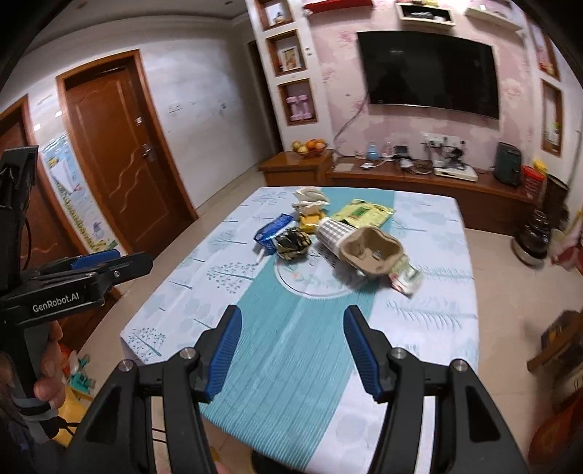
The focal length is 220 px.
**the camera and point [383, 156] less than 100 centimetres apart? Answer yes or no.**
No

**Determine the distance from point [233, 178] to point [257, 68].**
185 centimetres

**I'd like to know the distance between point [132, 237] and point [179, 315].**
197 centimetres

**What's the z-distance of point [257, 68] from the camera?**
250 centimetres

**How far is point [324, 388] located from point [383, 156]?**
177 centimetres

